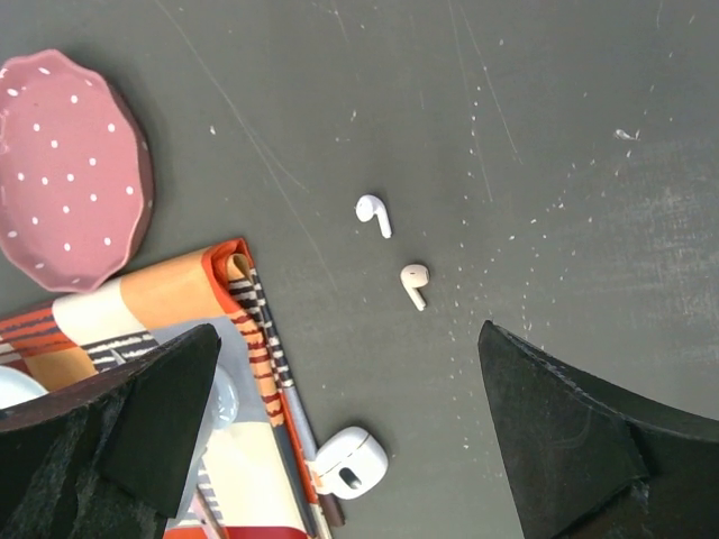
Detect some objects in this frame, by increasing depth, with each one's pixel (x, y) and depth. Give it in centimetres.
- white earbud: [413, 276], 28.6 cm
- white earbud: [367, 206], 28.8 cm
- white earbud case: [352, 462], 31.3 cm
- striped cloth: [255, 480], 37.2 cm
- pink polka dot bowl: [76, 188], 37.3 cm

